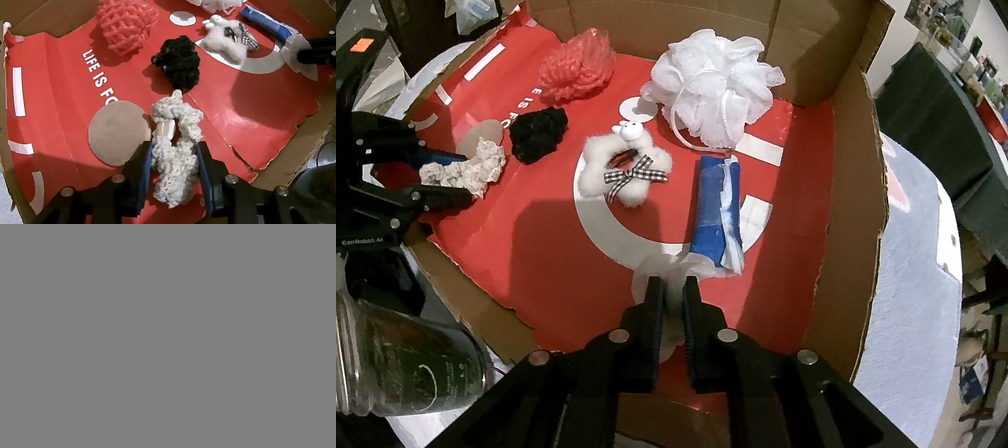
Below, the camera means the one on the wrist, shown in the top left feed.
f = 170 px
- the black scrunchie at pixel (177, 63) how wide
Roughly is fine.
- 31 mm.
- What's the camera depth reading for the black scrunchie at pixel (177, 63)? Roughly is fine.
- 129 mm.
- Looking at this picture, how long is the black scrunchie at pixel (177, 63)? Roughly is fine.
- 44 mm.
